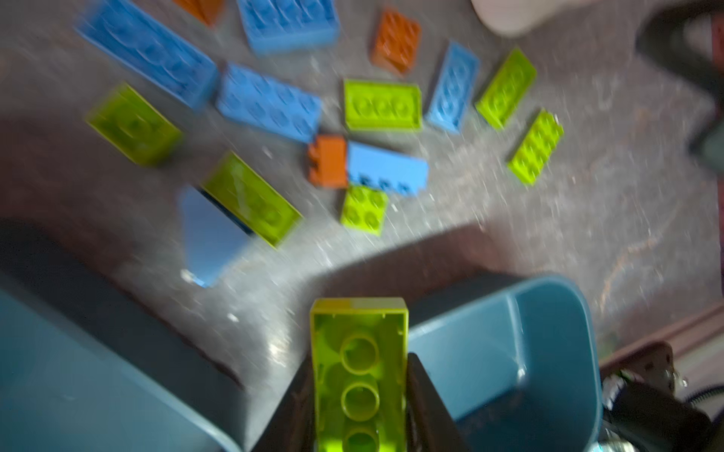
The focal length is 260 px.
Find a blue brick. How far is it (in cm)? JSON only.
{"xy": [126, 33], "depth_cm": 15.3}
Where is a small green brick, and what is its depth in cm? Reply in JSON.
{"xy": [124, 119], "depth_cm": 15.6}
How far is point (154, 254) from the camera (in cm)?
18.1
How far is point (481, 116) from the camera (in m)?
0.245
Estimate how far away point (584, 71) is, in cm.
27.5
